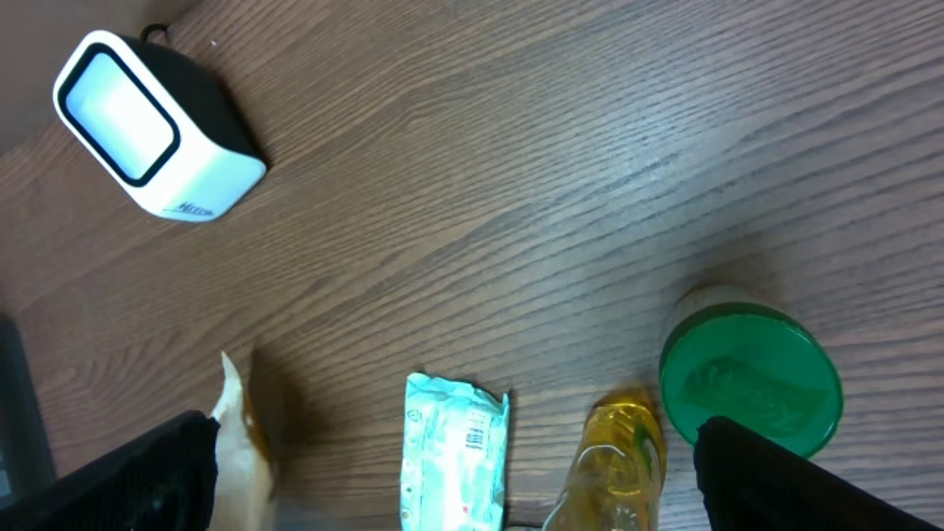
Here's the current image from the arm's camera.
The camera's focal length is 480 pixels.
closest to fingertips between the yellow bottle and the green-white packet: yellow bottle
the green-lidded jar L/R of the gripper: right
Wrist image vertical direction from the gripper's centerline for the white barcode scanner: up
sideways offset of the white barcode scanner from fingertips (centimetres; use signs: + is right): -22.6
